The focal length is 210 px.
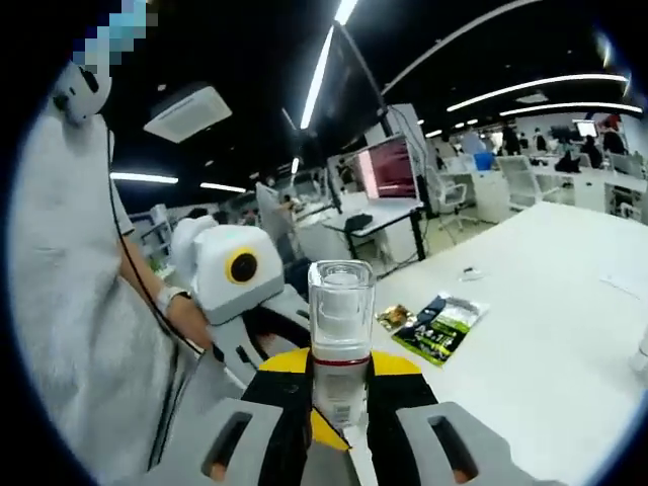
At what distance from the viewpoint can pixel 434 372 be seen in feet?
0.80

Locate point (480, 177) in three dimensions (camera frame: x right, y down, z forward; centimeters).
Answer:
(181.0, -96.9, 215.5)

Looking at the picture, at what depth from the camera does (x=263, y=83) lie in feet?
6.50

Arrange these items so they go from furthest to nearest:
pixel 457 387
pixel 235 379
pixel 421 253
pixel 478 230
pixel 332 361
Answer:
pixel 478 230
pixel 421 253
pixel 457 387
pixel 235 379
pixel 332 361

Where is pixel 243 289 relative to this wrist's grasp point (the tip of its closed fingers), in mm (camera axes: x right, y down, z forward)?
(-79, -30, 15)

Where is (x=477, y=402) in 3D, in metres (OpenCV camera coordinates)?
(0.168, 0.179, 0.170)

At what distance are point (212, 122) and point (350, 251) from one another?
2.57 metres

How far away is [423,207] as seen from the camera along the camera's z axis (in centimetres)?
63.2

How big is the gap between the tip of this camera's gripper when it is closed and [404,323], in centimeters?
27.5

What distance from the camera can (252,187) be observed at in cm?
454.1

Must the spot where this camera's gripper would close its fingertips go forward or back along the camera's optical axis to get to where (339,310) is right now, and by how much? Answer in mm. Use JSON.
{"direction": "back", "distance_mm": 40}

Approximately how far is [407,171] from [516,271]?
44.3 cm

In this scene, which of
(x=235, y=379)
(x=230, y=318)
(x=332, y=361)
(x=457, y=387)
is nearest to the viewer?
(x=332, y=361)

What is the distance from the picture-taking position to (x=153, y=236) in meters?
3.21

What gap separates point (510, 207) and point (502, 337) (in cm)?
205.8

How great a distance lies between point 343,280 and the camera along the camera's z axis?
0.09 m

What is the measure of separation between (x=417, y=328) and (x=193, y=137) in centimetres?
392.9

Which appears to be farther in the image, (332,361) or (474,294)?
(474,294)

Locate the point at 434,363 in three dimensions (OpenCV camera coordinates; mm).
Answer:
(139, 158, 256)

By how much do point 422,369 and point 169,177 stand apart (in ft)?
16.82

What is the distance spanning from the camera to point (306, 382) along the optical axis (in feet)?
0.24

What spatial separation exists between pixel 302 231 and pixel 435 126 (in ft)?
14.93

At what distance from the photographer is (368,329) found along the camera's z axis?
9.5cm

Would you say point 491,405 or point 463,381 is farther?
point 463,381

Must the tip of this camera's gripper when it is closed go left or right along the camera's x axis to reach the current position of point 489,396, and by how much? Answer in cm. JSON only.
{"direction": "right", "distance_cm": 17.4}

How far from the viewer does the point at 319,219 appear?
64.71 inches
